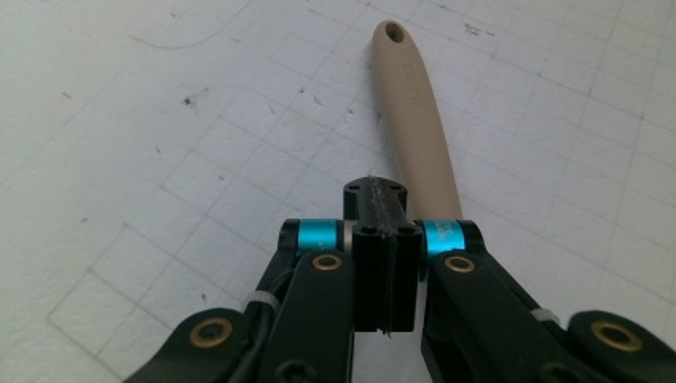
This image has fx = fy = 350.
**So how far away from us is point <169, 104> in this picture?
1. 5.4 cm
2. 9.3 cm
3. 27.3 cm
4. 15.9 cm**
4

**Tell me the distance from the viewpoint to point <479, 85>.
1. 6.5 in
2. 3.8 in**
1

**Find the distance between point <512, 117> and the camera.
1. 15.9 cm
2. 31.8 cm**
1

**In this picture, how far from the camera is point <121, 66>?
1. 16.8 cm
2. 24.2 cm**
1

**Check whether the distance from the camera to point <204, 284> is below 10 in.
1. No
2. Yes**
2

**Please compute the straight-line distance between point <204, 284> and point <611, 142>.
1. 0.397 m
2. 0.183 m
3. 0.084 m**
2

